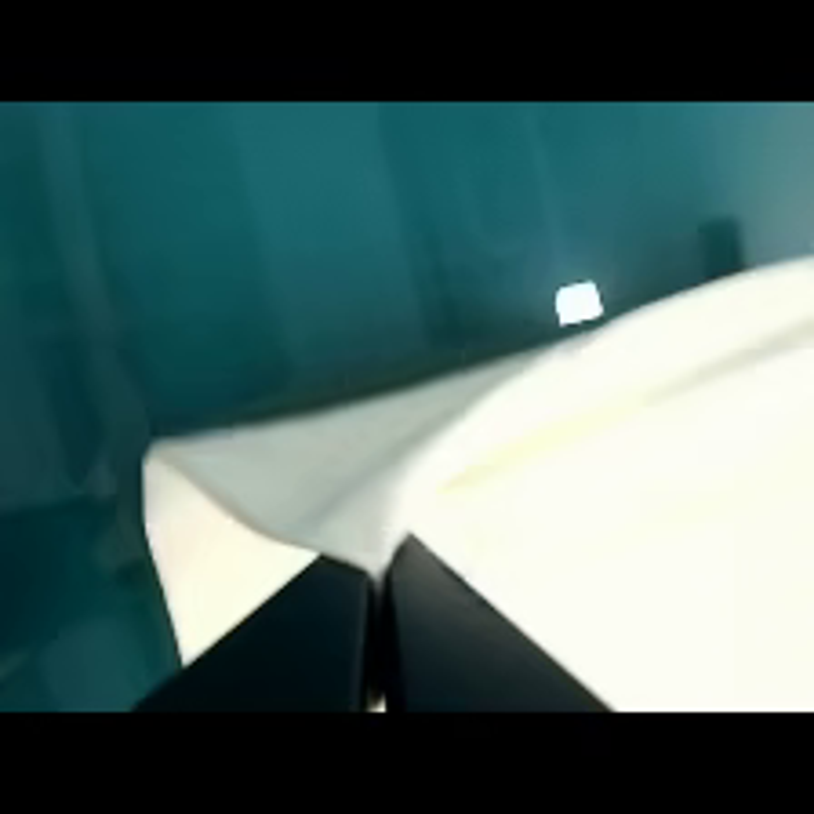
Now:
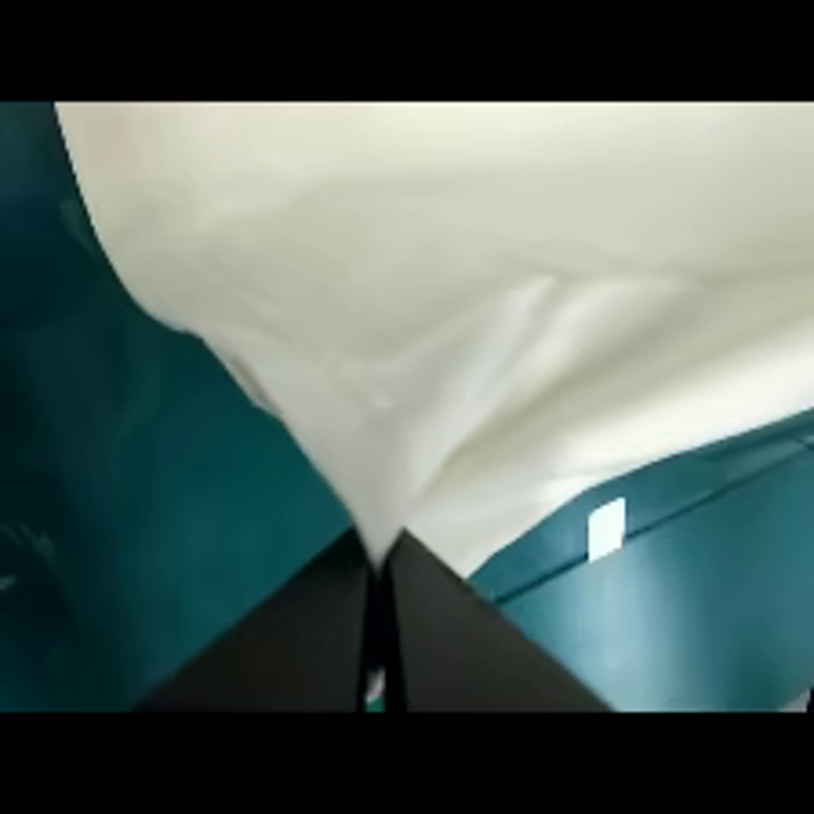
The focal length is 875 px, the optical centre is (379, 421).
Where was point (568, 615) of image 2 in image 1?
out of view
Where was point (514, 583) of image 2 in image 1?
out of view
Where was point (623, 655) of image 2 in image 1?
out of view
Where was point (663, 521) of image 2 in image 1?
out of view
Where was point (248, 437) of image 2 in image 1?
out of view
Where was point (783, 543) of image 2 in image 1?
out of view
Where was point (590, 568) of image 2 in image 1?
out of view
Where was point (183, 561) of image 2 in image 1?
out of view
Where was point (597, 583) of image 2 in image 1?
out of view
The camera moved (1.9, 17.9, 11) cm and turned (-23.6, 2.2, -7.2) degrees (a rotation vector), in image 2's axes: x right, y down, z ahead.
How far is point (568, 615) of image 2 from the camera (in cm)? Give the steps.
In image 1: out of view, so can't triangulate
Estimated depth ≈ 41.4 cm
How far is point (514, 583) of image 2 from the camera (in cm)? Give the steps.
In image 1: out of view, so can't triangulate
Estimated depth ≈ 39.3 cm
